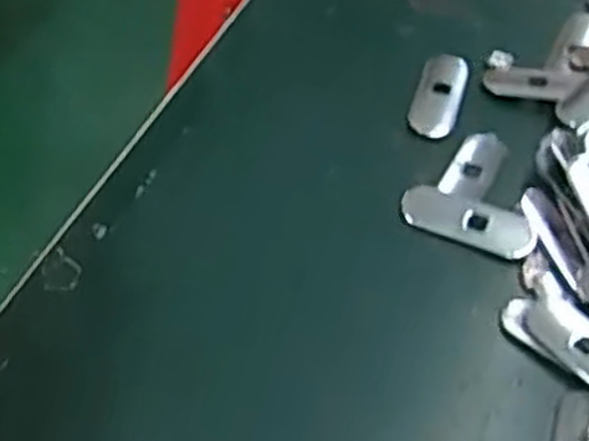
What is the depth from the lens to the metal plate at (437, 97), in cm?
39.8
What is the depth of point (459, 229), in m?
0.346
